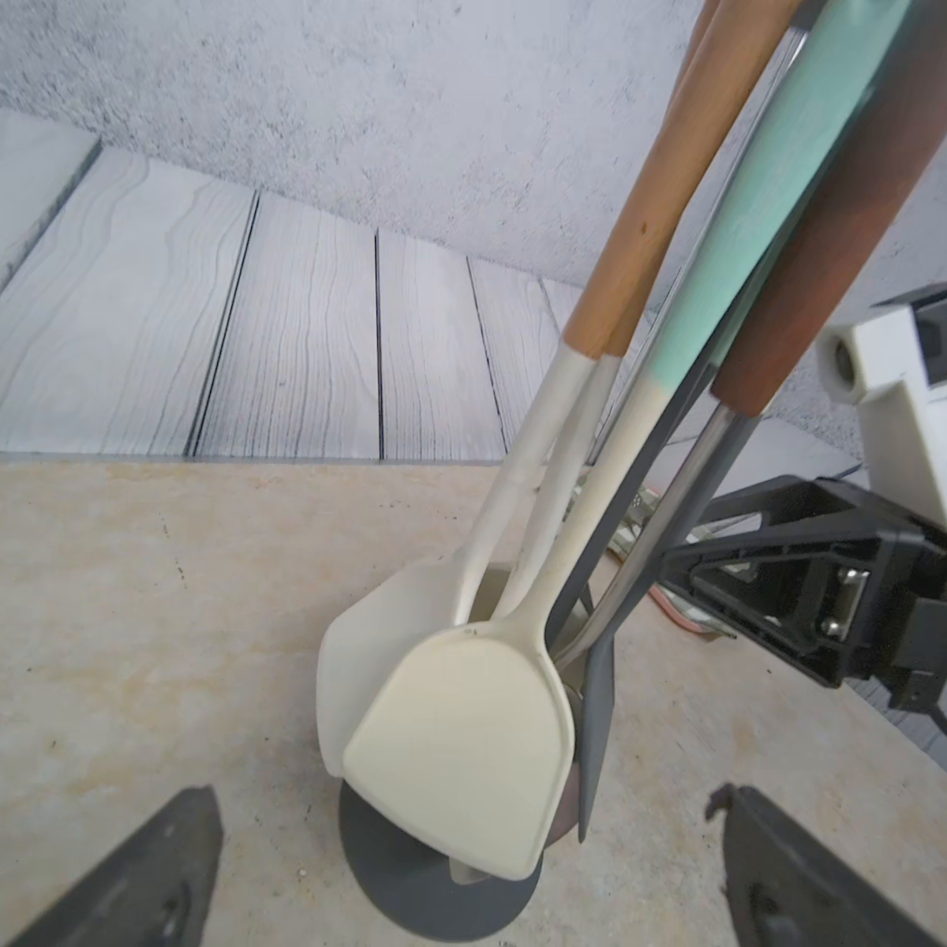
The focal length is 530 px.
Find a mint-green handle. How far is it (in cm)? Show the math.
Location: (821, 93)
Endpoints: (739, 166), (799, 200)
Apparent size = sqrt((799 - 739)^2 + (200 - 166)^2) = 69 px
True size ≈ 1.9 cm
Distance from the camera = focal length * true size / apparent size = 530 * 1.9 / 69 = 14.6 cm
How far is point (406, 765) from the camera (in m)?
0.233
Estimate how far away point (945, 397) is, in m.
0.196
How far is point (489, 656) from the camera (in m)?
0.235
